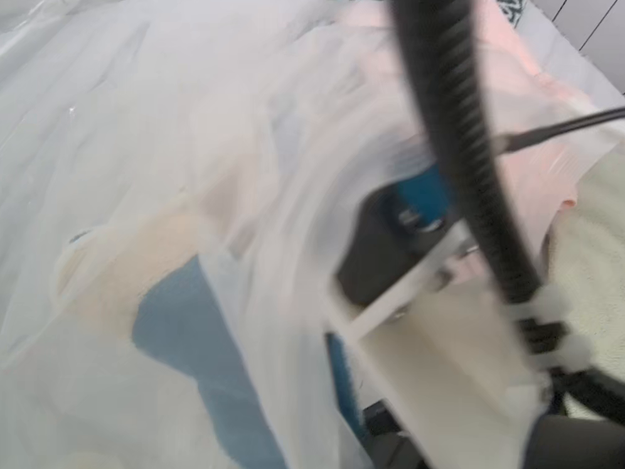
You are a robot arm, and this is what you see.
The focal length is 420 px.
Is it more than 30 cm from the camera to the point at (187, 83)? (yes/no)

Yes.

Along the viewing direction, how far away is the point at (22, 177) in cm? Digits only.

32.6

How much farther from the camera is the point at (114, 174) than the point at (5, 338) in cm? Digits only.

5.7

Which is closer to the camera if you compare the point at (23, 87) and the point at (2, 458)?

point at (2, 458)

